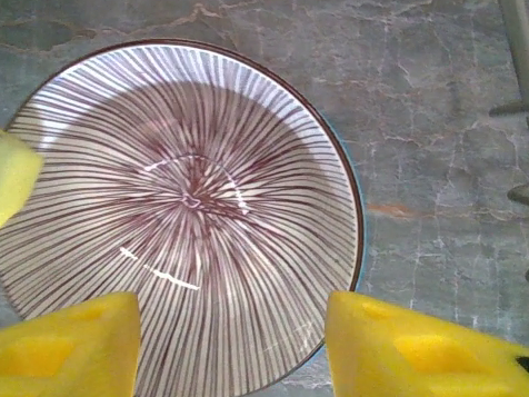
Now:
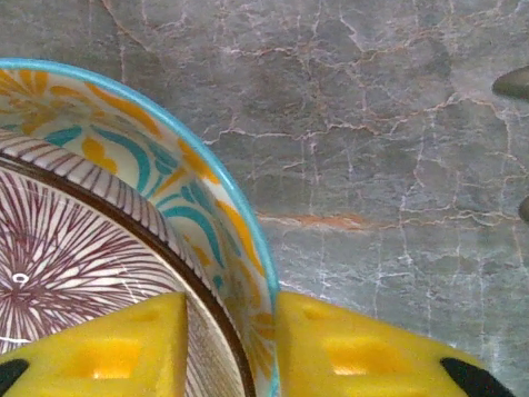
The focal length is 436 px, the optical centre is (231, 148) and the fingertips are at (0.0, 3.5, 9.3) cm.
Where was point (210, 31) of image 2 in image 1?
[306, 66]
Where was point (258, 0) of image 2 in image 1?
[342, 48]
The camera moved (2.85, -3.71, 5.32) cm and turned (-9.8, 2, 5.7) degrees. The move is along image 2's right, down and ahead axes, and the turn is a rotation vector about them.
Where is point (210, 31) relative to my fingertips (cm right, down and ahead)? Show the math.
In image 1: (306, 66)
Lens distortion: small
With the camera's turn undone = (306, 66) rotated by (9.8, -2, -5.7) degrees = (281, -21)
Disparity in x = 281 - 210 = 71 px
Pixels from centre = 281 - 231 = 50 px
Depth = (focal length × move right - pixels from centre × move ahead) / disparity = (436 × 2.85 - 50 × 5.32) / 71 = (1242.6 - 266) / 71 = 976.6 / 71 = 13.8 cm
Right of the camera = (x - centre x) × depth / focal length = (210 - 231) × 13.8 / 436 = -0.7 cm
Down from the camera = (y - centre y) × depth / focal length = (31 - 148) × 13.8 / 436 = -3.7 cm
From the fingertips = (right, down, depth) - fingertips = (-0.7, -3.7, 13.8) - (0.0, 3.5, 9.3) = (-0.7, -7.2, 4.5) cm
Between the fingers? no
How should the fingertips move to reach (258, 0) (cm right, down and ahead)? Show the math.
In image 1: (342, 48)
Lens distortion: small
With the camera's turn undone = (342, 48) rotated by (9.8, -2, -5.7) degrees = (317, -44)
Disparity in x = 317 - 258 = 59 px
Pixels from centre = 317 - 231 = 86 px
Depth = (focal length × move right - pixels from centre × move ahead) / disparity = (436 × 2.85 - 86 × 5.32) / 59 = (1242.6 - 457.52) / 59 = 785.08 / 59 = 13.3 cm
Right of the camera = (x - centre x) × depth / focal length = (258 - 231) × 13.3 / 436 = 0.8 cm
Down from the camera = (y - centre y) × depth / focal length = (0 - 148) × 13.3 / 436 = -4.5 cm
From the fingertips = (right, down, depth) - fingertips = (0.8, -4.5, 13.3) - (0.0, 3.5, 9.3) = (0.8, -8.0, 4.0) cm
Between the fingers? no
